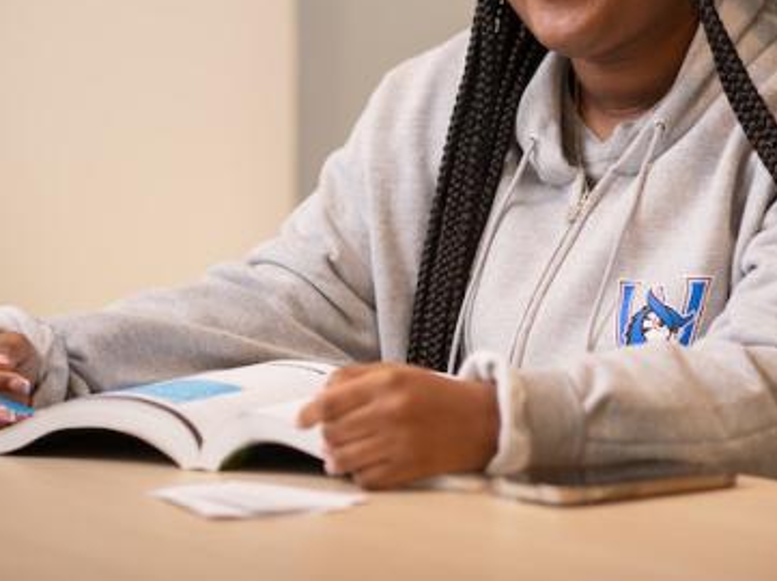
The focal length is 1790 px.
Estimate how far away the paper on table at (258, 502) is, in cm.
135.1
